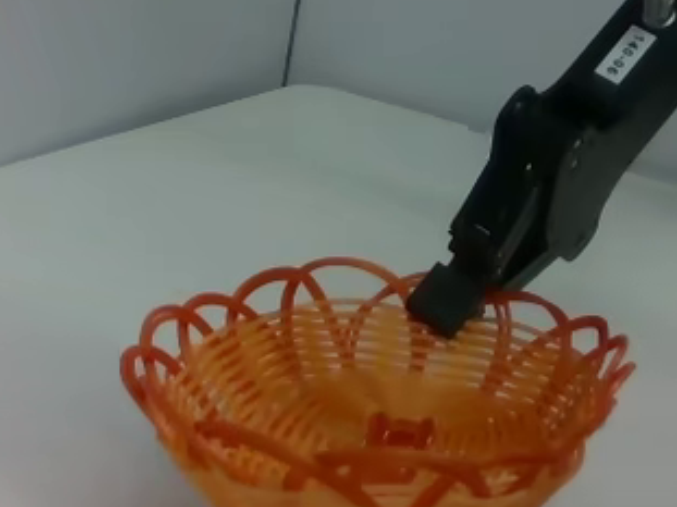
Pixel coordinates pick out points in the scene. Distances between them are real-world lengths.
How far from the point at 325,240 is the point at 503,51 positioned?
301 mm

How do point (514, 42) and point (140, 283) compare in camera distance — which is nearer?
point (140, 283)

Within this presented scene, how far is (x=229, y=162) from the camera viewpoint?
28.88 inches

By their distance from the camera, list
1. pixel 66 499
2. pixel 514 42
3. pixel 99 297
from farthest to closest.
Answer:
pixel 514 42 → pixel 99 297 → pixel 66 499

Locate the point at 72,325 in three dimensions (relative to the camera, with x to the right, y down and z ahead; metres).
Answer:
(-0.102, 0.028, 0.505)

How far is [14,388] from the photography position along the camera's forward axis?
0.450m

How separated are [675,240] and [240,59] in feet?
1.022

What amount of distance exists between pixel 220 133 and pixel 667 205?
0.266 meters

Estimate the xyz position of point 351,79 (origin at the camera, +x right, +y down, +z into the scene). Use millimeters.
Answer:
(9, -124, 941)

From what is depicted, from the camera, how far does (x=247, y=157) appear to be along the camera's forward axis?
29.46 inches

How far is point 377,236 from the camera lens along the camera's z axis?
0.661 m

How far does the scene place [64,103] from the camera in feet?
2.317

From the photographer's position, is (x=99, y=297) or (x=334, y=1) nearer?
(x=99, y=297)

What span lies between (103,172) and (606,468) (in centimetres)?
32.0

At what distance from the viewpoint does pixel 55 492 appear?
39.5cm

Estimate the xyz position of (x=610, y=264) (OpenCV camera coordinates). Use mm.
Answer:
(136, 5, 680)

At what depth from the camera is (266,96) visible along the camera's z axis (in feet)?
2.933

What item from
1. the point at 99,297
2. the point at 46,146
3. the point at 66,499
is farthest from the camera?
the point at 46,146

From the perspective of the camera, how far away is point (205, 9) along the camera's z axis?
2.685 feet

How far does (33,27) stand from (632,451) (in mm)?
364

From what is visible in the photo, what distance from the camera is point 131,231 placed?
60.7 centimetres

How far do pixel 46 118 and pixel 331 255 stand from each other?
0.608ft
